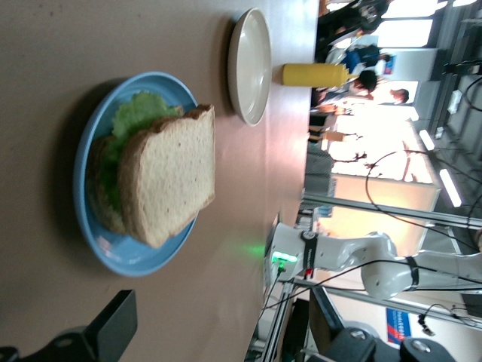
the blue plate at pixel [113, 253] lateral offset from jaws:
Left by 111 mm.
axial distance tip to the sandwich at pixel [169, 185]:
86 mm.
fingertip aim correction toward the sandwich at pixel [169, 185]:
Left by 52 mm, up by 54 mm.
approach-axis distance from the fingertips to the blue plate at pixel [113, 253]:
105 mm.
